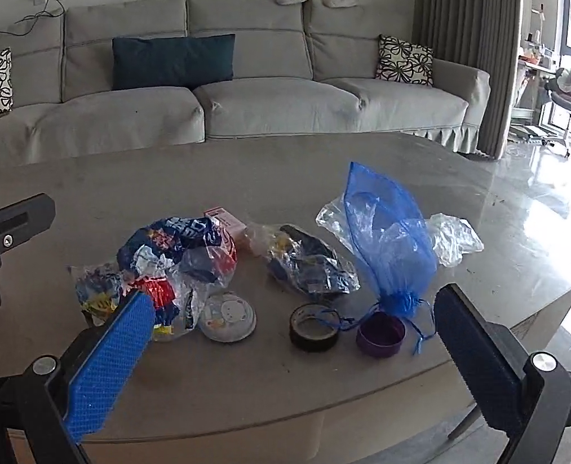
50 centimeters: is the black tape roll at (315, 325) farther than that from the camera? True or false? -> False
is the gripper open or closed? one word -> Open
The purple cap at (380, 336) nearer to the lens than the grey coffee table at (194, 181)? True or false? -> True
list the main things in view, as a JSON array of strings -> ["sofa", "cushions", "curtain", "table", "crumpled plastic wrappers", "blue mesh bag", "purple ring-shaped item", "black tape roll", "round whitish lid", "small pink box", "gripper fingers"]
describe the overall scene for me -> A gripper is facing a table with a cluster of small items on it, including crumpled plastic packaging, a tape roll and a blue mesh bag. Behind the table is a long sofa with cushions, and a bright room with a shiny floor shows off to the right.
From where this photo was taken, how far away is the grey sofa at (211, 97)? (Unit: centimetres) -> 140.3 centimeters
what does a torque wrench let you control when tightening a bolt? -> The tightening torque
